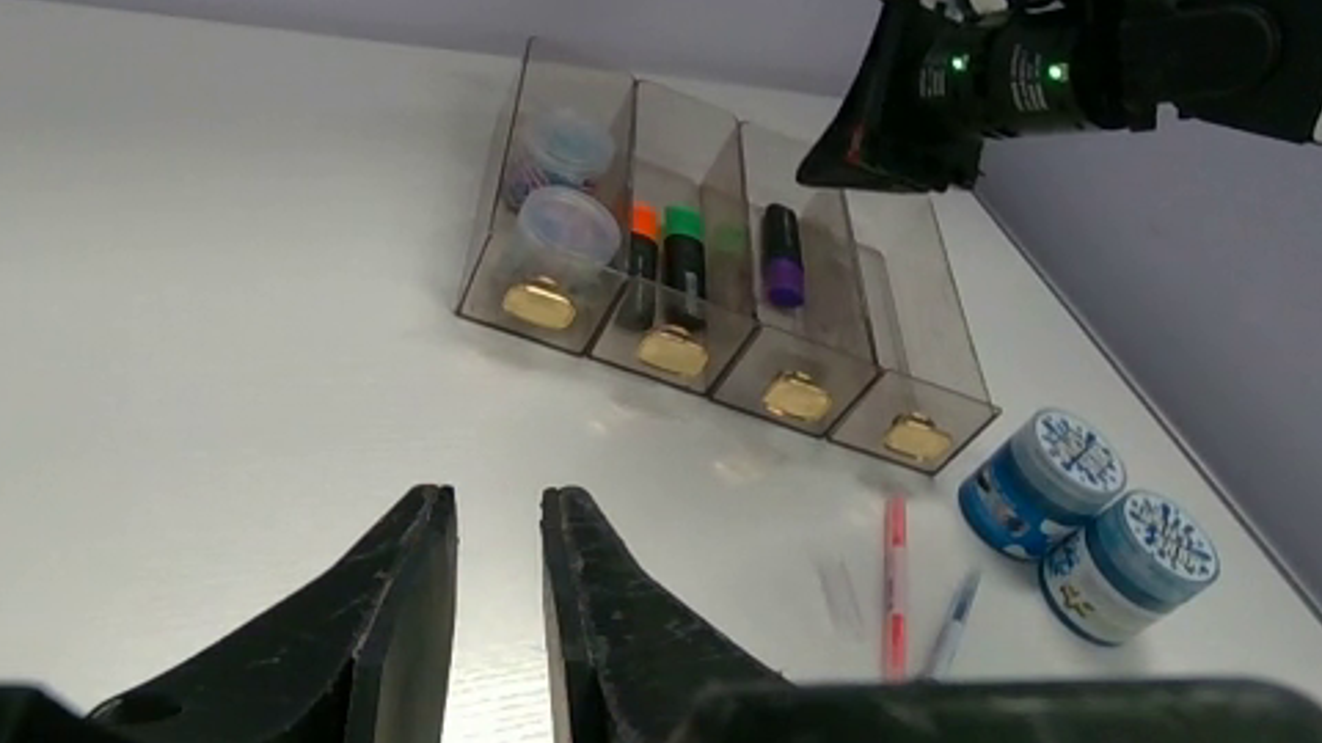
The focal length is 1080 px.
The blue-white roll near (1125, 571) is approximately 6.0 centimeters in width.
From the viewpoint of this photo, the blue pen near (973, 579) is 60.4 centimeters away.
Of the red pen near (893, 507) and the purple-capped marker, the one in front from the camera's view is the red pen.
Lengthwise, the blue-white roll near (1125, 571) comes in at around 9.2 centimeters.
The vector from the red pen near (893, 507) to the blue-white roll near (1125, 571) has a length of 12.3 centimeters.
